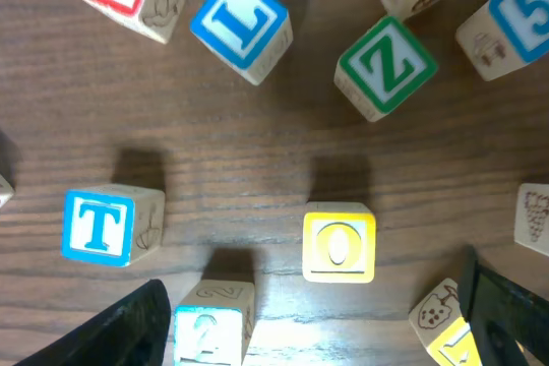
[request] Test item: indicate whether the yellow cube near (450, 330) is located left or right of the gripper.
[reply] Right.
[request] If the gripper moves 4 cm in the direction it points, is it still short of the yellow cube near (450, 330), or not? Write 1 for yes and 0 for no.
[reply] 0
